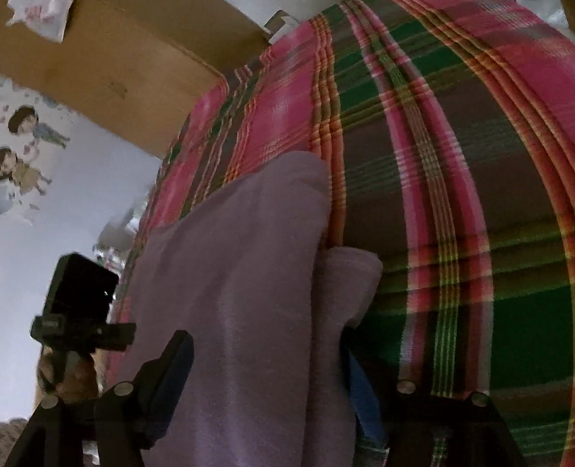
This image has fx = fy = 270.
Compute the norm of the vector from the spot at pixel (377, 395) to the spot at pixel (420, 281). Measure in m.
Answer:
approximately 0.054 m
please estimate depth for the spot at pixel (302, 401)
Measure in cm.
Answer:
approximately 9.1 cm
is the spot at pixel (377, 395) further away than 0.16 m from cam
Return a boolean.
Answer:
false
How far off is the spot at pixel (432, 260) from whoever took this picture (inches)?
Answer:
approximately 4.1 in
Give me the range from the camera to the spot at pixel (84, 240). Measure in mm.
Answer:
approximately 1154 mm
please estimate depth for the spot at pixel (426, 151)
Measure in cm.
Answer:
approximately 12.9 cm
